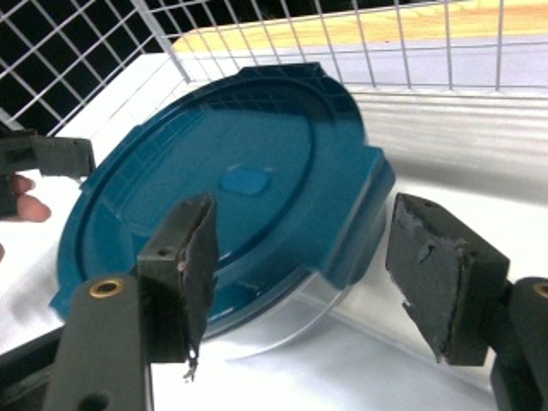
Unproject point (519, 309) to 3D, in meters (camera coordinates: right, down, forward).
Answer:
(0.040, 0.017, 0.062)

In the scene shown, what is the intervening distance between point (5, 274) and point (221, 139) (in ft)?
0.899

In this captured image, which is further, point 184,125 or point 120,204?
point 184,125

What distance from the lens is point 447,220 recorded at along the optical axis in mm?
83

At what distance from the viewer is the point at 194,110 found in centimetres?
21.5

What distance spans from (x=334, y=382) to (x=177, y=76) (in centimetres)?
39.5

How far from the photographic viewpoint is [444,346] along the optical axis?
74mm

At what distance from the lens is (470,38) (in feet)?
0.879

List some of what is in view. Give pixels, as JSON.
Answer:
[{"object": "white wire basket", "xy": [452, 52]}]

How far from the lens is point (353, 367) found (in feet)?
0.550

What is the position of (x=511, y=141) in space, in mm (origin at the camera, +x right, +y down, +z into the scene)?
(121, -33, 191)

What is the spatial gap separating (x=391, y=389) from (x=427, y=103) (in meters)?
0.166

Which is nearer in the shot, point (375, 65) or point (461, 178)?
point (461, 178)

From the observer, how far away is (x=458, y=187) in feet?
0.612

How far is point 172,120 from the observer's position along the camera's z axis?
0.705ft

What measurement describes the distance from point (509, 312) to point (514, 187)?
0.443 feet

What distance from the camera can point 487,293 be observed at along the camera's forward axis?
0.068 metres

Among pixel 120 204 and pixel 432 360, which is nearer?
pixel 432 360
